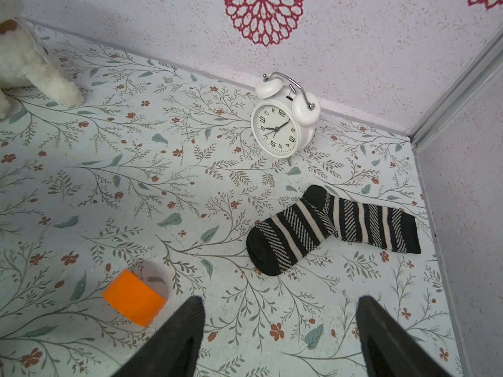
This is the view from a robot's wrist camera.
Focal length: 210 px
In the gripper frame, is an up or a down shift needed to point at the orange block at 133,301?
Down.
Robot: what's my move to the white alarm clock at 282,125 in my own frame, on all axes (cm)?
0.2 centimetres to the right, then 1.1 centimetres up, then 31.5 centimetres forward.
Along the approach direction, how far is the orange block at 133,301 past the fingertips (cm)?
9.5 centimetres.
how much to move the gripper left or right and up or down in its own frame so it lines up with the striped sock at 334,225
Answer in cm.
9.1 centimetres to the right, then 13.1 centimetres down.
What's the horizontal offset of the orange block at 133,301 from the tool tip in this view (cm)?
16.3 centimetres to the left.
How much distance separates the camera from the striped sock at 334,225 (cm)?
36.9 centimetres.
